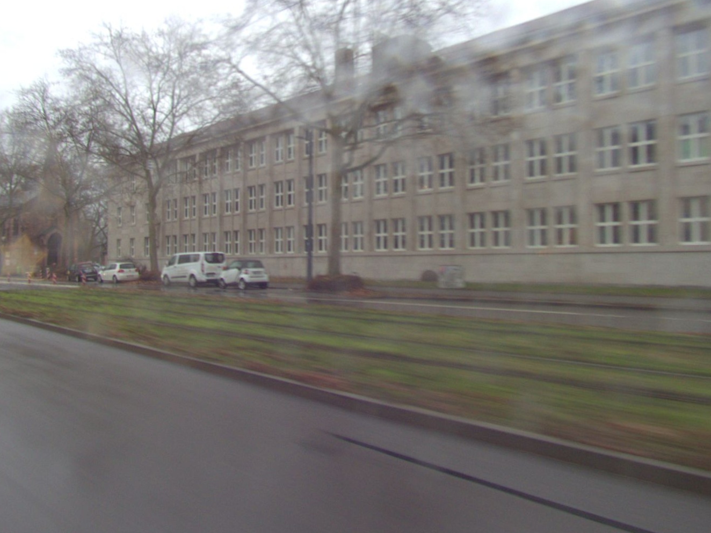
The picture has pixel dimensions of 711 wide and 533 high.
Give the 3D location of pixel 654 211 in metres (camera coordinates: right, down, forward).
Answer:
(15.83, -2.89, 30.59)

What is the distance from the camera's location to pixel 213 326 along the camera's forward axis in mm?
10269

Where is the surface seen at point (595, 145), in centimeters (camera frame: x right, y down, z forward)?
(1127, -563, 2681)

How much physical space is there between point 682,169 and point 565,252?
5.78 meters

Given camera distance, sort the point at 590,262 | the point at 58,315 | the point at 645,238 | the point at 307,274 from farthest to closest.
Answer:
the point at 307,274, the point at 645,238, the point at 590,262, the point at 58,315

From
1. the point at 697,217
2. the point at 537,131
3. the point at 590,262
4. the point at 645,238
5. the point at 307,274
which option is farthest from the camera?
the point at 307,274

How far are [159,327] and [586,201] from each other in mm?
22715

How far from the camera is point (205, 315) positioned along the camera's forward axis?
483 inches

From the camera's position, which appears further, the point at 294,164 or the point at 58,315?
the point at 294,164

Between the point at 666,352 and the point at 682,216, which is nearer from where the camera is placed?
the point at 666,352

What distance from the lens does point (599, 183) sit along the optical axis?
26.7 m

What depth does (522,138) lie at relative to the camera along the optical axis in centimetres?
2883

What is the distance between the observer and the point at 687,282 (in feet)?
79.7

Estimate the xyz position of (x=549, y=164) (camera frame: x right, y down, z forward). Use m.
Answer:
(11.02, -5.73, 32.13)

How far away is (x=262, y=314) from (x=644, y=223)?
793 inches

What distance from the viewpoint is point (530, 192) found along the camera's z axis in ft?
94.4

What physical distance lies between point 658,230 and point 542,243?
5.11m

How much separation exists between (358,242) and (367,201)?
4.52 meters

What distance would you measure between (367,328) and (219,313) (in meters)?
4.42

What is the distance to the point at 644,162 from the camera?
2564 centimetres

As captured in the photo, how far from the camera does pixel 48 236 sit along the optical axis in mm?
74418

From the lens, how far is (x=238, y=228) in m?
44.5

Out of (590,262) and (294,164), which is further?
(294,164)
